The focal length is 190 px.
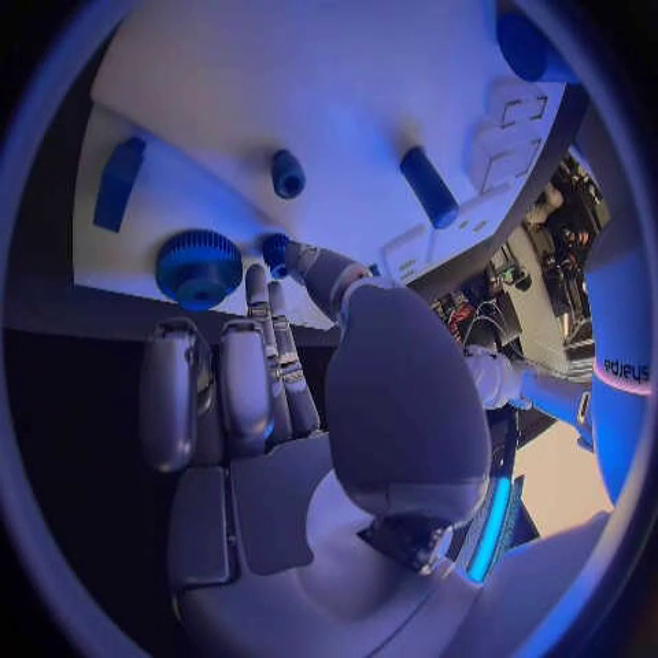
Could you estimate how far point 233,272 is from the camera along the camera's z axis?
116mm

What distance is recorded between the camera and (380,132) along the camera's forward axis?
0.217 ft

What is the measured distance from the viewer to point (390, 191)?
0.10 metres

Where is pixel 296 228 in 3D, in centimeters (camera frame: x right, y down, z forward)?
(-1.7, -5.2, 11.2)

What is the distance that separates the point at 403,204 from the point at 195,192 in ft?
0.45

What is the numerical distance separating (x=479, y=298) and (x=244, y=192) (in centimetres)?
77.8

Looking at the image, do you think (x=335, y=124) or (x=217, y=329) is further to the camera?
(x=217, y=329)

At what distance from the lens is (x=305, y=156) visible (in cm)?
6.9

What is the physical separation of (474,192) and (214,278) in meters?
0.23

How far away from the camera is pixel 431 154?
0.269 feet

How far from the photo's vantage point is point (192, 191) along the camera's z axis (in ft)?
0.21

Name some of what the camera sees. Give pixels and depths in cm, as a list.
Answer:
- blue gear [199, 267]: 9.5 cm
- small blue peg [278, 252]: 11.7 cm

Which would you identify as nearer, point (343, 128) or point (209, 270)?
point (343, 128)

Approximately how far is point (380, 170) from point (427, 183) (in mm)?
27

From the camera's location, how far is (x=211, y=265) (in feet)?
0.33

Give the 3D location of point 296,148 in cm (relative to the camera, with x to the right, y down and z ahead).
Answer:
(-1.1, -6.2, 6.5)

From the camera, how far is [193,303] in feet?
0.36

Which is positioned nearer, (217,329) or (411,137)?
(411,137)
